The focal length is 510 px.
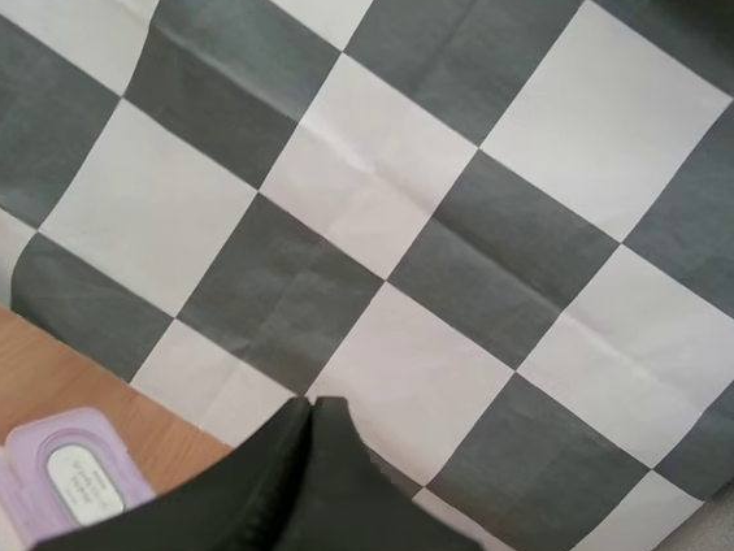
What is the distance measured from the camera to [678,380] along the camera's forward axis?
0.48 metres

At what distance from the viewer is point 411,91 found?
46.3 cm

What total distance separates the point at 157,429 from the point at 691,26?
1.981ft

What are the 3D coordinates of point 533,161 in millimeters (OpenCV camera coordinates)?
(153, -105, 462)

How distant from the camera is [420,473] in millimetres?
516

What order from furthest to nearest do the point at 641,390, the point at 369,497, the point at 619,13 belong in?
the point at 641,390
the point at 619,13
the point at 369,497

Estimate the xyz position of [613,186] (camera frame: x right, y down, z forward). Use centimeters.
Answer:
(22.7, -8.2, 45.8)

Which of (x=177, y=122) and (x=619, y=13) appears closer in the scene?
(x=619, y=13)

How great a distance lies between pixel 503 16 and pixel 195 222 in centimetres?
34.5

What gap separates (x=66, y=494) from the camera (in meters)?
0.30

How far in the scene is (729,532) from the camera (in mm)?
468

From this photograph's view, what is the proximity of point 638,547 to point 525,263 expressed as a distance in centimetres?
32.4

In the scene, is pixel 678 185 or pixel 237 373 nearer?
pixel 678 185

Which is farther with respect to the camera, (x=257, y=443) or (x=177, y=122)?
(x=177, y=122)

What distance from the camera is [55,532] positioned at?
283 millimetres

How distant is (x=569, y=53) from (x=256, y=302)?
374mm

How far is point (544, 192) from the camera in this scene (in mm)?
465

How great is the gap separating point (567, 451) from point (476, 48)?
1.297 ft

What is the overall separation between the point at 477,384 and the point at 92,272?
39.8cm

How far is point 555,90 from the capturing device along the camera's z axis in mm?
449

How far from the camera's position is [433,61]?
0.45m

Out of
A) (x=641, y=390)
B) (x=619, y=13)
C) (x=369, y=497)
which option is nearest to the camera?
(x=369, y=497)

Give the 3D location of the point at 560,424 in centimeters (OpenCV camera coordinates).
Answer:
(19.2, 14.8, 49.3)
